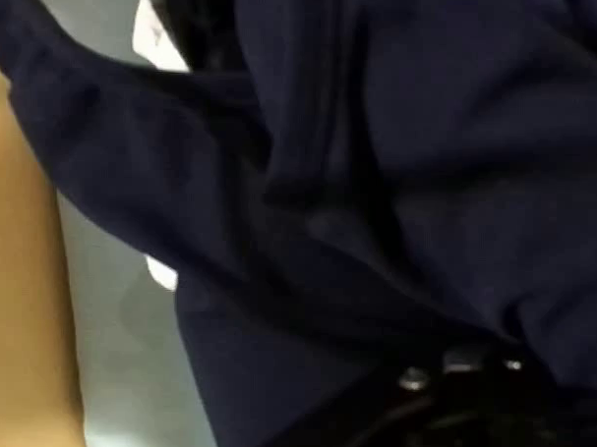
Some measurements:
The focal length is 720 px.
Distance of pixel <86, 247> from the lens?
Around 15.4 in.
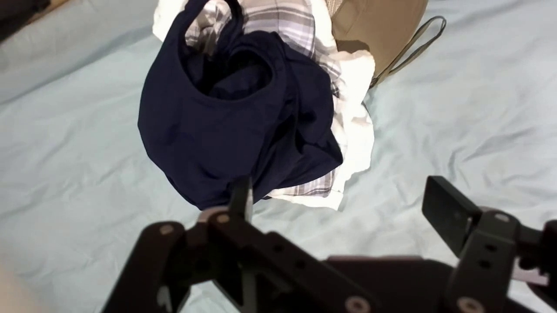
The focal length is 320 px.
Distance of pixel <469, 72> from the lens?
Around 19.2 in.
